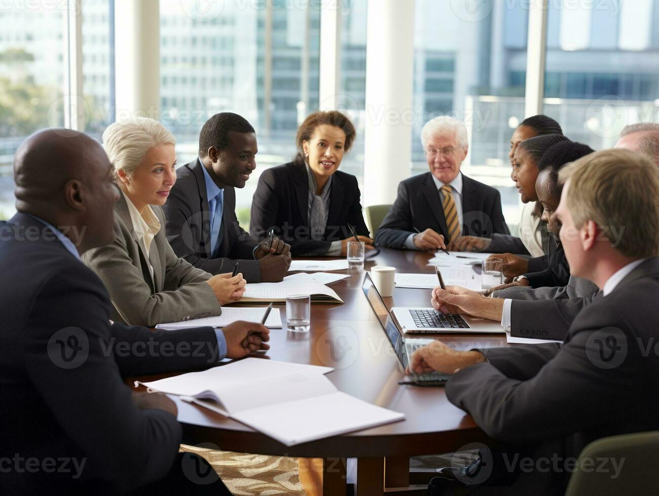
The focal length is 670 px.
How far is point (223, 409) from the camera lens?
1503 millimetres

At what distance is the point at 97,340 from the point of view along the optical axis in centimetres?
126

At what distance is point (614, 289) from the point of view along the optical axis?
144cm

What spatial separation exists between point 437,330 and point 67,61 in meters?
3.72

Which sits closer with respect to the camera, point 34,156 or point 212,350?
point 34,156

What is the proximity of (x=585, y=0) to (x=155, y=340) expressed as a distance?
565 cm

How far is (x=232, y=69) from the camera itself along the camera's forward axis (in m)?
6.18

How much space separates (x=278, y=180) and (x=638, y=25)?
398 centimetres

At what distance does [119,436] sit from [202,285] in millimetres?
1186

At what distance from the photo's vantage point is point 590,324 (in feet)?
4.54

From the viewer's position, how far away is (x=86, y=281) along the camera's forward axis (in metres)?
1.29

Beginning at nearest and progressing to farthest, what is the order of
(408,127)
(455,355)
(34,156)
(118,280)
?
(34,156) → (455,355) → (118,280) → (408,127)

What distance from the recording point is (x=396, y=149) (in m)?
5.92

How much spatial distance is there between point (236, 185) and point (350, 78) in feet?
10.5

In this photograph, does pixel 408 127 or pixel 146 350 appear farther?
pixel 408 127

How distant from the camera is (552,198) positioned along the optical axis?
243cm

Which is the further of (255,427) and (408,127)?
(408,127)

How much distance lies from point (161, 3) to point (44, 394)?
4.77 m

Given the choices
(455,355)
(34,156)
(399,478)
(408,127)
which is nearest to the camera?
(34,156)

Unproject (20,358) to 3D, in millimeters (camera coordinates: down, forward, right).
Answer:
(208, 1260, -582)

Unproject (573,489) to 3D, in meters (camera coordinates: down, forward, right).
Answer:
(0.46, 1.27, 0.46)

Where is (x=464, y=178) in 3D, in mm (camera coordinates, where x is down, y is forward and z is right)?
(-470, 4555, 920)

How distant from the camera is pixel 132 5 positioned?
4.82 m
